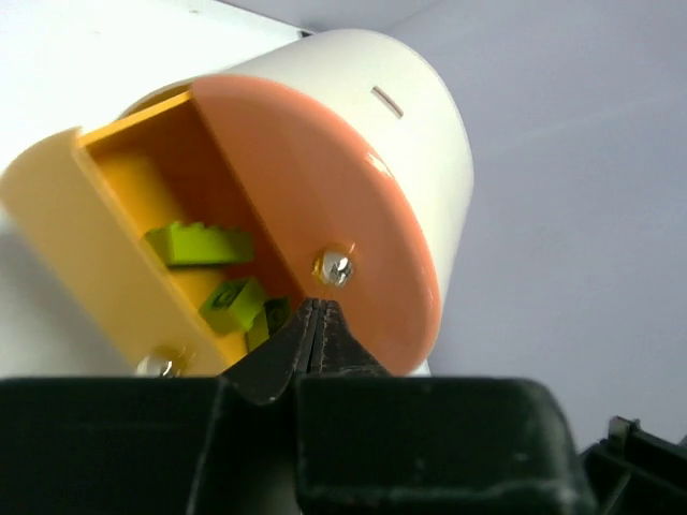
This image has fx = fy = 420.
farther from lens, the surface at (536, 191) or the surface at (289, 490) ... surface at (536, 191)
camera-to-surface at (433, 195) distance (inches) ... 9.2
relative depth the surface at (639, 295) wrt the surface at (74, 456) (inches) ... 23.7
the surface at (549, 208) observed depth (inches) ... 26.2
the surface at (74, 456) → the surface at (536, 191) length (inches) ... 28.8
the surface at (479, 65) z-depth (inches) ... 26.0
